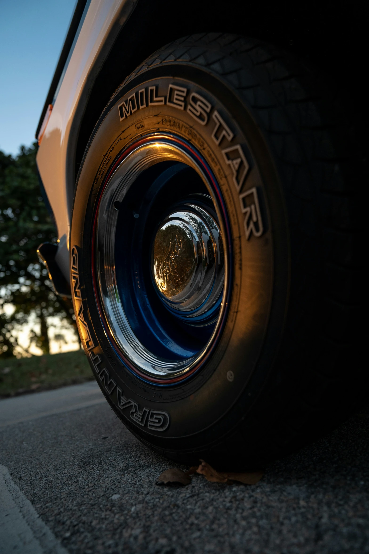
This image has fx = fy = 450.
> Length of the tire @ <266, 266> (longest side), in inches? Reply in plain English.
At its longest, the tire @ <266, 266> measures roughly 22.5 in.
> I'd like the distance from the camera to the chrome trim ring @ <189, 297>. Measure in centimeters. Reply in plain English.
From the viewpoint of this photo, the chrome trim ring @ <189, 297> is 80.8 cm away.
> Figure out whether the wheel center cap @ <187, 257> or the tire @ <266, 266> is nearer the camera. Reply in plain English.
Of the tire @ <266, 266> and the wheel center cap @ <187, 257>, the shallower in depth is the tire.
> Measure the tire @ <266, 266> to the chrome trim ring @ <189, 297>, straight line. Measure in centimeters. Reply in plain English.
The vector from the tire @ <266, 266> to the chrome trim ring @ <189, 297> has a length of 27.3 cm.
